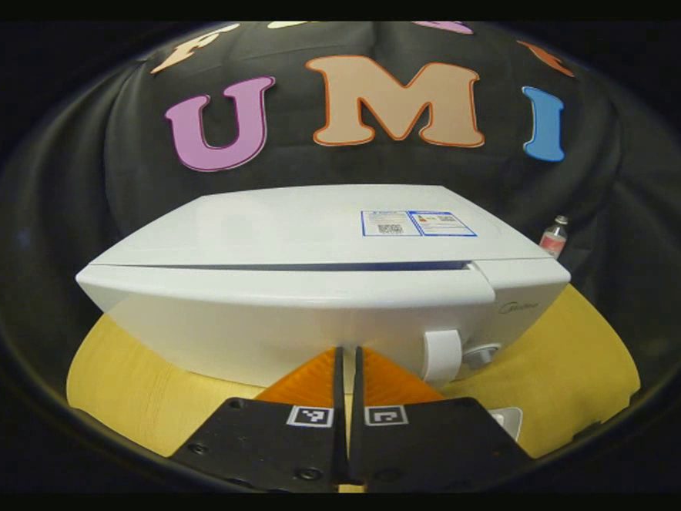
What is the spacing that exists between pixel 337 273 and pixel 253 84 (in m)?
0.531

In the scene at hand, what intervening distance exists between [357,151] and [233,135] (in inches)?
11.18

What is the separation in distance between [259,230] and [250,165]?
38.2cm

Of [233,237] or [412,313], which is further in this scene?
[233,237]

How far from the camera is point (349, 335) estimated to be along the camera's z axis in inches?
5.50

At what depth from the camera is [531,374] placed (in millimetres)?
260

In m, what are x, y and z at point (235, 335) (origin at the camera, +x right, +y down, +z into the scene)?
(-0.074, 0.063, 0.153)

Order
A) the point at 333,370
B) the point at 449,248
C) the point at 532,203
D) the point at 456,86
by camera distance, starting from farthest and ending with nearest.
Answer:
the point at 532,203 → the point at 456,86 → the point at 449,248 → the point at 333,370

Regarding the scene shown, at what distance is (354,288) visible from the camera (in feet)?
0.413

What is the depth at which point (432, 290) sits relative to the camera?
12.1cm

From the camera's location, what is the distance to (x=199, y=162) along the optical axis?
1.588 feet

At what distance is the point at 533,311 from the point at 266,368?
23.7cm

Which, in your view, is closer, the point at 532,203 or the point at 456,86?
the point at 456,86

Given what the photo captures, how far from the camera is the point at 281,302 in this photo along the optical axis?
123mm

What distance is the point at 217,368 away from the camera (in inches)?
8.80

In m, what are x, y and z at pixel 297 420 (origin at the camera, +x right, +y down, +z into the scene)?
(-0.016, 0.067, 0.069)

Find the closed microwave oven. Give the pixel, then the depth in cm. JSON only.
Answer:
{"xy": [319, 288], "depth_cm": 12.8}

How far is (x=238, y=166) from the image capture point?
0.492 m
